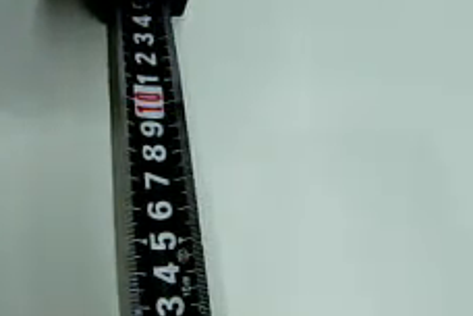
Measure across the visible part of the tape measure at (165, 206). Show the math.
True span: about 2.2 cm
Endpoints: (122, 211), (196, 203)
Apparent span = sqrt((196 - 122)^2 + (211 - 203)^2) = 74 px
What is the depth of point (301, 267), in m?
0.134
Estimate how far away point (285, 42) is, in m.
0.166
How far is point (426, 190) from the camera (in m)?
0.142
